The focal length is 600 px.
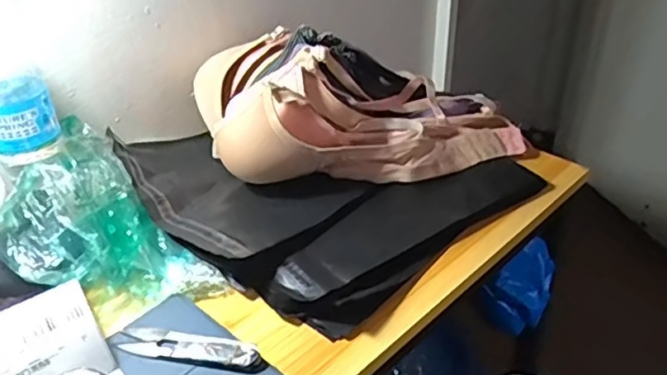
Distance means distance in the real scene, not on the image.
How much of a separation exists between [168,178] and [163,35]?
0.163 meters

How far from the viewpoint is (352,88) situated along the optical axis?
2.111 feet

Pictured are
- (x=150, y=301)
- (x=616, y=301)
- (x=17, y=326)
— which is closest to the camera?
(x=17, y=326)

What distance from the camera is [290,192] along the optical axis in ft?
2.061

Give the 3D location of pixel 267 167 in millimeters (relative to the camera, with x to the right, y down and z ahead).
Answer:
(-66, -20, 594)

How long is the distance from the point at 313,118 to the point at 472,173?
0.186 m

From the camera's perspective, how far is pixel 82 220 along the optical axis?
20.81 inches

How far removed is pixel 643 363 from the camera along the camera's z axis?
1.576 metres

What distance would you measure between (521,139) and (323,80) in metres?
0.245

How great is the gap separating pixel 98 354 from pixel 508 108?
1676 mm

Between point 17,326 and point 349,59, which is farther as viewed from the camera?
point 349,59

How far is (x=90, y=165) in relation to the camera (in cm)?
56.4

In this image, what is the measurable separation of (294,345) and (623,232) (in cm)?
136.7

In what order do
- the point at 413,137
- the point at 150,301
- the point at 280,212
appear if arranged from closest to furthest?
the point at 150,301, the point at 280,212, the point at 413,137

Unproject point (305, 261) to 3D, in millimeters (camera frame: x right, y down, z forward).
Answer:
(-26, 67, 548)

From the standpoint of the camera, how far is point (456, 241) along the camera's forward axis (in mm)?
595

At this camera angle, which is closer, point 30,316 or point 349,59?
point 30,316

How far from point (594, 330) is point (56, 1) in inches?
61.11

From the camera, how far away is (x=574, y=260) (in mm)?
1623

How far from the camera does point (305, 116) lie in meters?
0.602

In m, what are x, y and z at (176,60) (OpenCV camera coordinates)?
(-0.182, -0.146, 0.694)

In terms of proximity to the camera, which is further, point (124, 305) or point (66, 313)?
point (124, 305)

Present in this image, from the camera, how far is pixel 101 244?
0.525 m
